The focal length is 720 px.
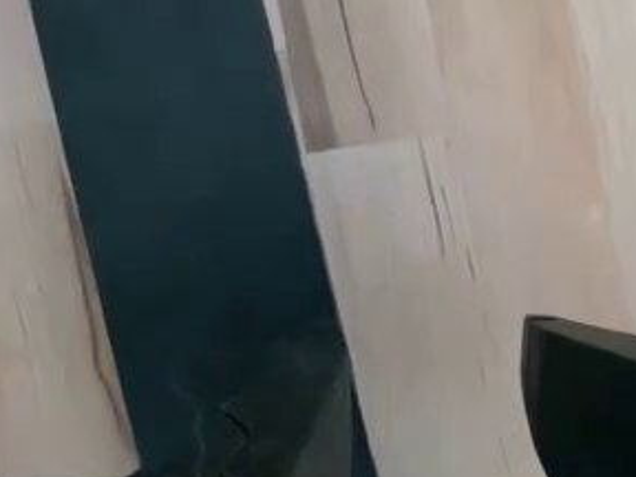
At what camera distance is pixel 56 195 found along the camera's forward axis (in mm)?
211

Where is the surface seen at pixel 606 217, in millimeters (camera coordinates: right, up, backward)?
(90, 6, -217)

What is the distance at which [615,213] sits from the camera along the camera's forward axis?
217 millimetres

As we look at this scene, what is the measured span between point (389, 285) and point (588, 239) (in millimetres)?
64

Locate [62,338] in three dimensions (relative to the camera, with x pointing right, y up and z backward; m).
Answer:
(-0.072, -0.029, -0.211)

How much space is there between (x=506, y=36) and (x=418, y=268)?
7.7 cm

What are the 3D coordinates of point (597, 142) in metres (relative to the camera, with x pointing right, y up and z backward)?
(0.087, 0.030, -0.217)

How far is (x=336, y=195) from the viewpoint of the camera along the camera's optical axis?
0.21 meters

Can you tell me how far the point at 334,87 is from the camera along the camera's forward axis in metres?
0.21

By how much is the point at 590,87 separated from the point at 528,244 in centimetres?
5.3

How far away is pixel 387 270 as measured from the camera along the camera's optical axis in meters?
0.21

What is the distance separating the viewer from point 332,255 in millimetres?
214

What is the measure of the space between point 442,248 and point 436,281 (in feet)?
0.03

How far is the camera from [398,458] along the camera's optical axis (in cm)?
21.5

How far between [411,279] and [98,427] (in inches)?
3.95

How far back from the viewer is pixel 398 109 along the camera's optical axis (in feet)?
0.70

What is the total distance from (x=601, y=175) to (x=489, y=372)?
7.0 cm

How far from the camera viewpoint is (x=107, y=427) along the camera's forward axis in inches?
8.32
